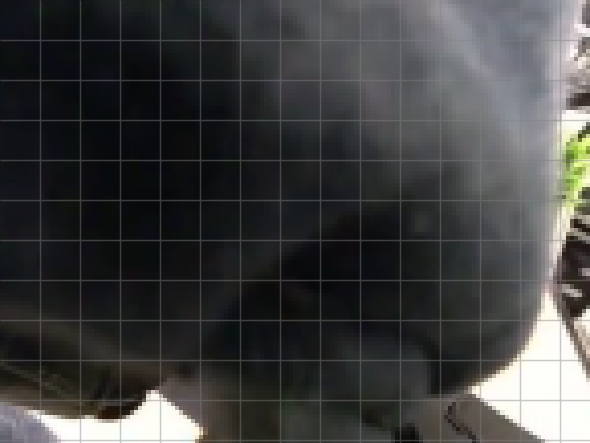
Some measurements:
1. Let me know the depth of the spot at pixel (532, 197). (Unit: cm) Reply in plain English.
That's 6.1cm.
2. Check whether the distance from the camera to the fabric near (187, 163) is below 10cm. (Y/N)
Y
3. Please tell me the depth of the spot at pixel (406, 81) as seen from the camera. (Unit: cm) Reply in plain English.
5.4cm, roughly.
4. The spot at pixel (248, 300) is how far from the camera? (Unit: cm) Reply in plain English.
Estimated at 5.9cm.
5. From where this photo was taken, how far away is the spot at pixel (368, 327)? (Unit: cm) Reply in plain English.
Close to 6.0cm.
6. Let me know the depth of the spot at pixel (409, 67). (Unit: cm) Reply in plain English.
The depth is 5.4cm.
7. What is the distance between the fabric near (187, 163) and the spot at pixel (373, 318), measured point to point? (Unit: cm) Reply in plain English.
The distance is about 2.6cm.
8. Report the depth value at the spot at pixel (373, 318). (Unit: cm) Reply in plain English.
About 6.0cm from the camera.
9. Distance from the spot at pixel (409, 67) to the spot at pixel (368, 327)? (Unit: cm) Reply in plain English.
About 2.7cm, straight-line.
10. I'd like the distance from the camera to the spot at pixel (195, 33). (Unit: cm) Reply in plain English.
Close to 5.0cm.
